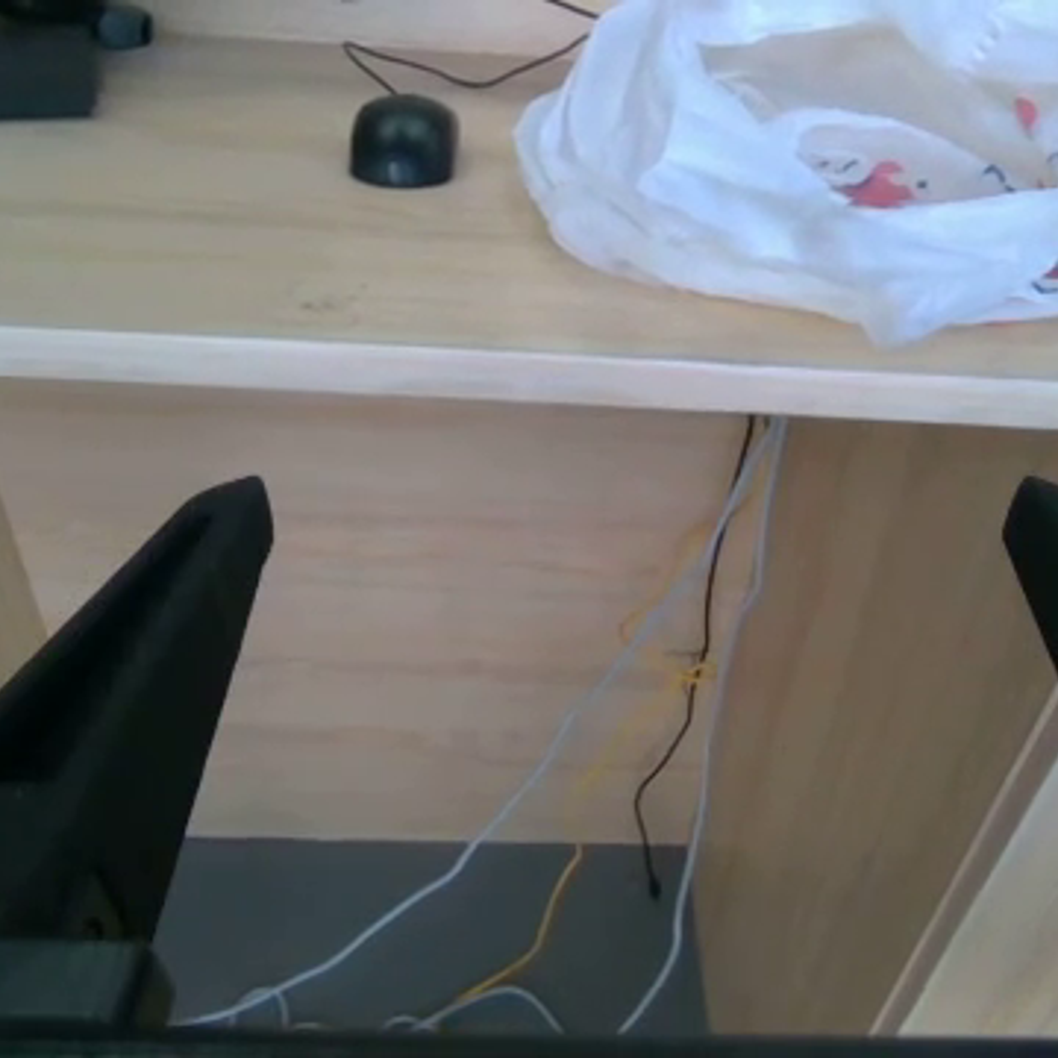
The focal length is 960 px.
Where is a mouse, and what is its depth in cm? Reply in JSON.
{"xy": [404, 157], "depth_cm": 43.9}
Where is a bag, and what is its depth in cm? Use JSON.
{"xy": [886, 163], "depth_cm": 43.9}
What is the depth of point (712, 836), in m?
1.049
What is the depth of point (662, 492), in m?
0.874
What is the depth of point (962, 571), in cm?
52.1
